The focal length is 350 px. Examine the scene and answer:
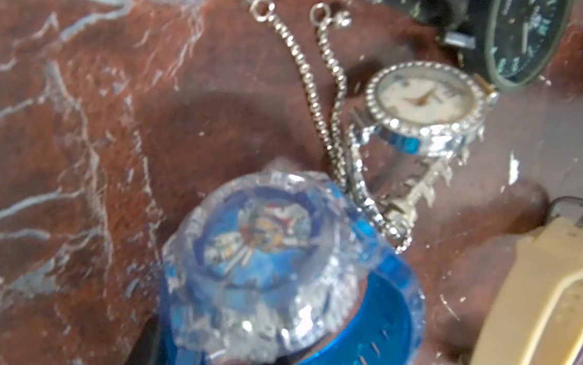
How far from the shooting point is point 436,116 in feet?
0.297

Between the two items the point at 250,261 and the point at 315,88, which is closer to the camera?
the point at 250,261

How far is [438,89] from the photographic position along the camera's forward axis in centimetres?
9.3

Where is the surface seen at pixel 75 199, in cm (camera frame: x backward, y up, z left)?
(-7.3, -0.4, 5.0)

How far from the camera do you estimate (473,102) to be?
0.091 metres

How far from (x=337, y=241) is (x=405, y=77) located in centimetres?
4.8

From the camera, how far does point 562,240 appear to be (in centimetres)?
15.2

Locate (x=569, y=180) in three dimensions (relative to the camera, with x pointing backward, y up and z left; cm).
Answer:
(-16.4, 0.3, -10.4)

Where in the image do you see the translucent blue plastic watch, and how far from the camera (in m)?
(253, 260), 0.066 m

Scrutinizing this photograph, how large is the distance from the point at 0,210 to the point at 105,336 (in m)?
0.042

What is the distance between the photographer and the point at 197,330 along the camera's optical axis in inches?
2.43

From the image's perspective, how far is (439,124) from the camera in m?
0.088

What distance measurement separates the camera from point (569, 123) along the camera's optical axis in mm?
152

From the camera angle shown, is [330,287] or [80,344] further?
[80,344]

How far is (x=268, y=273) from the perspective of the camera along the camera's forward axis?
0.212ft

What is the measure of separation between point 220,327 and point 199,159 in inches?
1.52

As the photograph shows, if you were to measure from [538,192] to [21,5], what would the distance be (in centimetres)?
17.8

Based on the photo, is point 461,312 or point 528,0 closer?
point 528,0
